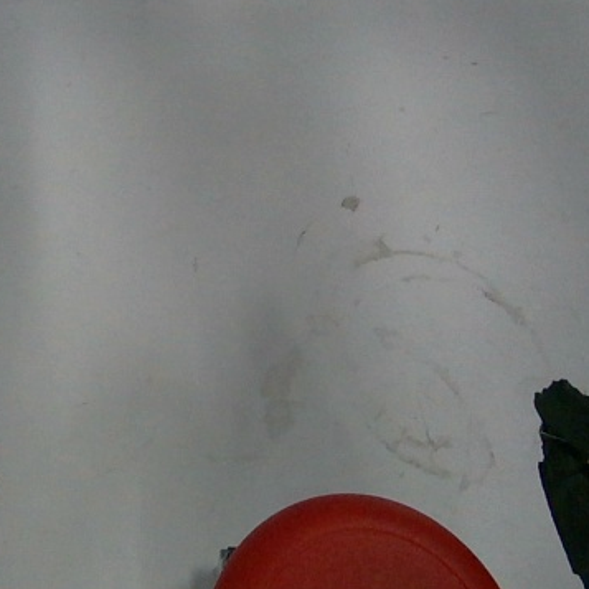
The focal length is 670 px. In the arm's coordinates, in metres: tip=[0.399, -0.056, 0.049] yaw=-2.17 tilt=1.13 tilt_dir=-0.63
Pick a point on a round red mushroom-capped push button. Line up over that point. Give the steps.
Round red mushroom-capped push button: pixel (367, 588)
Spot straight below the gripper: (231, 530)
Error right in the image ≈ 0.011 m
Error up in the image ≈ -0.024 m
Image right, in the arm's axes = (cos(yaw), sin(yaw)) = (cos(-2.17), sin(-2.17)) = (-0.564, -0.826)
Image up, in the arm's axes = (-sin(yaw), cos(yaw)) = (0.826, -0.564)
Move = error right × image right + error up × image up = 0.011 × (-0.564, -0.826) + (-0.024) × (0.826, -0.564) = (-0.026, 0.004) m
Target = tip + move = (0.399, -0.056) + (-0.026, 0.004) = (0.373, -0.052) m
Distance to move = √((-0.026)² + 0.004²) = 0.026 m
Lined up already (within 0.02 m)? 0.026 ≥ 0.02, so no
